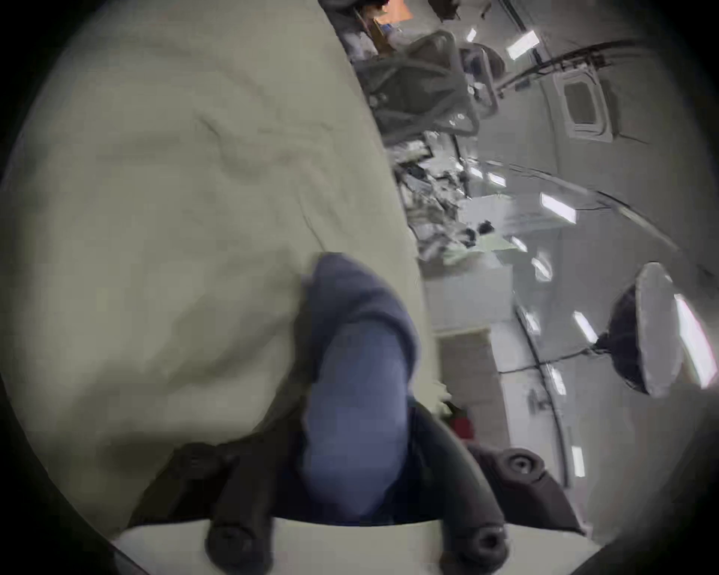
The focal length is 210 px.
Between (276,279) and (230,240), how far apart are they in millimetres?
32

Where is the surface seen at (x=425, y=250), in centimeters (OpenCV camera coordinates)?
(98.5, -56.3, 305.8)

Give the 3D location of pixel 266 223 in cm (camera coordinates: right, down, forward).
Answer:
(-4.7, -3.3, 9.9)

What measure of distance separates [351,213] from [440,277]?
3316mm

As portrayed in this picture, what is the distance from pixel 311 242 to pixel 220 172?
3.02 inches

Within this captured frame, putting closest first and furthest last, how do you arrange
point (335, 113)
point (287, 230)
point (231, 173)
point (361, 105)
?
point (231, 173) < point (287, 230) < point (335, 113) < point (361, 105)

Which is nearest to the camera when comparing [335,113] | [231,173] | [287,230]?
[231,173]

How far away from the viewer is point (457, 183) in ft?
10.497

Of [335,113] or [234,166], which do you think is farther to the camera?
[335,113]

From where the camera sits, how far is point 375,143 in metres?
0.573

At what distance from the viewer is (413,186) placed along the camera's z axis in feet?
11.167

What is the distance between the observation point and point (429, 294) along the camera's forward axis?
332.5 centimetres

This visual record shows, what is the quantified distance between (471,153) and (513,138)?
1.646m

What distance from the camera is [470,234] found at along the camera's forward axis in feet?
8.850

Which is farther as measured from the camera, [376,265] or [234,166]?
[376,265]

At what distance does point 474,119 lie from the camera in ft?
2.023

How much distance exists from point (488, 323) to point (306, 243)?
391.6 cm

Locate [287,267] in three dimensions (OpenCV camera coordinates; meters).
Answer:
(-0.039, -0.011, 0.110)

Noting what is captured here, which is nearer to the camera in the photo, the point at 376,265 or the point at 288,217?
the point at 288,217

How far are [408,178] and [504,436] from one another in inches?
146.78

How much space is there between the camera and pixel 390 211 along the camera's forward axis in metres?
0.535

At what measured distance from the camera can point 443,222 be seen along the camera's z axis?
9.463 ft

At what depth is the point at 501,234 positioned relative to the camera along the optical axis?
5106mm
